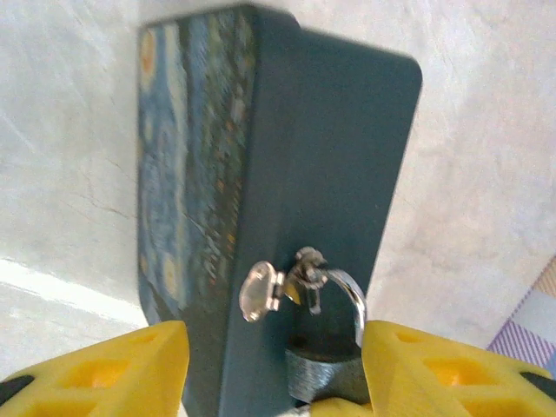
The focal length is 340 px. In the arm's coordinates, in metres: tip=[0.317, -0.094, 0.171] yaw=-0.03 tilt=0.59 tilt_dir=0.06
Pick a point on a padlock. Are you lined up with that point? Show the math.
Padlock: pixel (323, 362)
Where the gripper would land: (237, 296)
Error right in the picture ≈ 0.024 m
Error up in the picture ≈ -0.029 m
Picture right, in the arm's axes = (cos(yaw), sin(yaw)) = (cos(-0.03), sin(-0.03)) = (1.000, -0.030)
Picture up, in the arm's axes = (-sin(yaw), cos(yaw)) = (0.030, 1.000)
Move = error right × picture right + error up × picture up = 0.024 × (1.000, -0.030) + (-0.029) × (0.030, 1.000) = (0.023, -0.030) m
Target = tip + move = (0.317, -0.094) + (0.023, -0.030) = (0.340, -0.124) m
Distance to move = √(0.023² + (-0.030)²) = 0.038 m
Lined up (within 0.02 m)? 0.038 ≥ 0.02, so no
